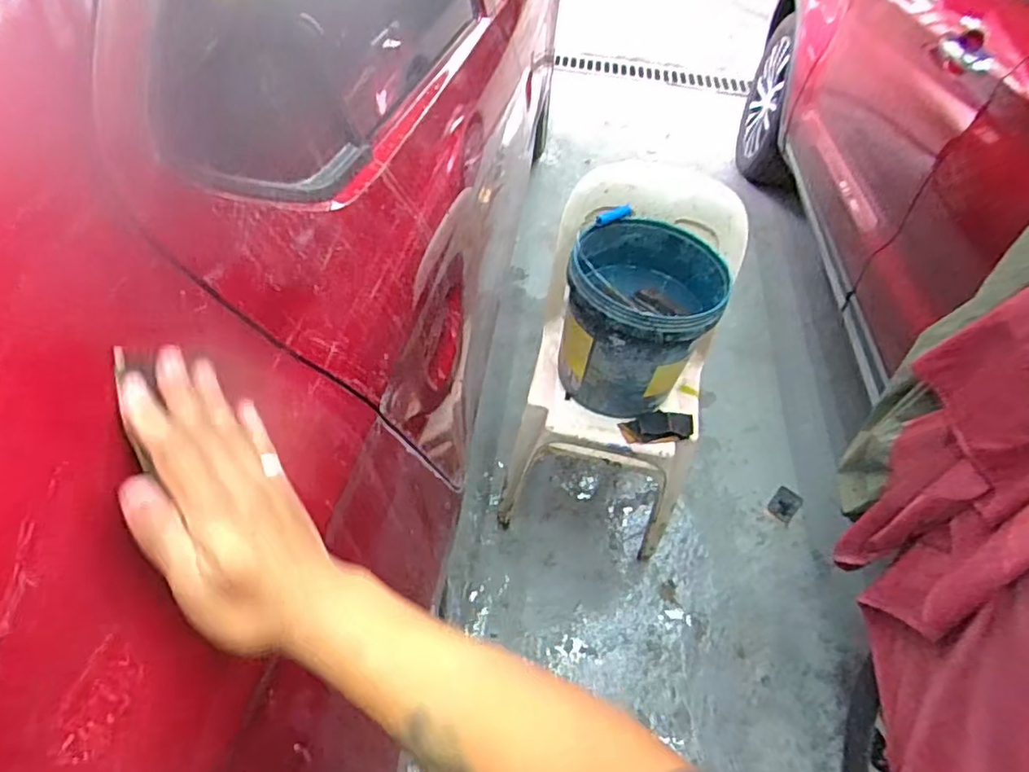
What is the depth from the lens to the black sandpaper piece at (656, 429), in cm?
130.1
